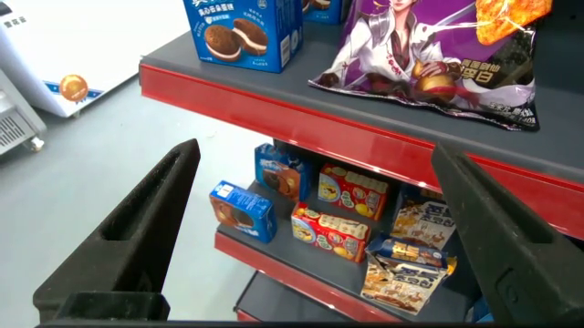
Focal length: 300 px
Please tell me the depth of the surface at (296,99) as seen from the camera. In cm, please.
30.6 centimetres

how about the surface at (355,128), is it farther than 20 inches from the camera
no

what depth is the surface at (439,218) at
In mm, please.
530 millimetres

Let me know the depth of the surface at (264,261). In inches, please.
23.8 inches

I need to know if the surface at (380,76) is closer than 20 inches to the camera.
yes

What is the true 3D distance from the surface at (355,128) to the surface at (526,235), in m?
0.205 metres

